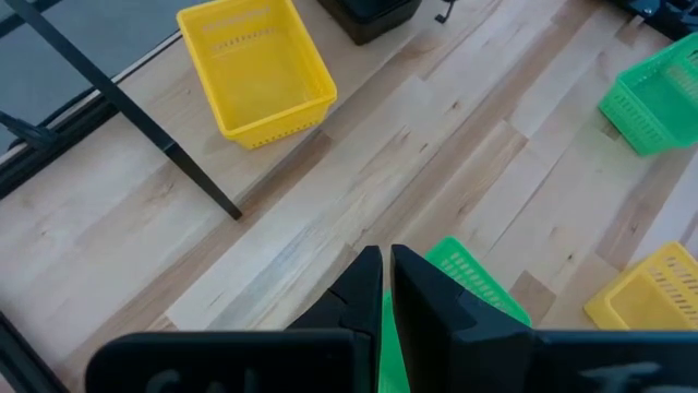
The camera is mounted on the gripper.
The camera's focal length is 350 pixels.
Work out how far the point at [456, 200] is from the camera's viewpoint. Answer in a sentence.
The camera sees the point at [456, 200] at a depth of 42.7 cm.

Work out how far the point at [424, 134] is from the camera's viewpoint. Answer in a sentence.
The camera sees the point at [424, 134] at a depth of 45.1 cm.

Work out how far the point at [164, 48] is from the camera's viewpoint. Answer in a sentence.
The camera sees the point at [164, 48] at a depth of 42.2 cm.

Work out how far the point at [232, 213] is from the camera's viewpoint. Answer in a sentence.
The camera sees the point at [232, 213] at a depth of 38.6 cm.

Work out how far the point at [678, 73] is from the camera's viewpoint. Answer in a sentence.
The camera sees the point at [678, 73] at a depth of 48.1 cm.

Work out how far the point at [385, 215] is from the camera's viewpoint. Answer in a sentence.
The camera sees the point at [385, 215] at a depth of 41.6 cm.

